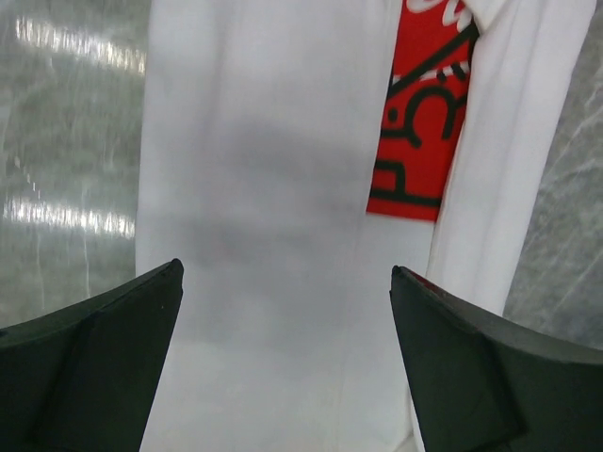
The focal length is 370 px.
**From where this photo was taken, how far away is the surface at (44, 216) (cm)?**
19.0

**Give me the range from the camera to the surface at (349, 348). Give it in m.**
0.268

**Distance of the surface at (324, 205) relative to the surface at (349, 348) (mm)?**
110

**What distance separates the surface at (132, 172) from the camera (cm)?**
19.6

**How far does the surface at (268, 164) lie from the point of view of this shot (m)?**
0.215

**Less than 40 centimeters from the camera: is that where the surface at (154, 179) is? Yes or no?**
yes

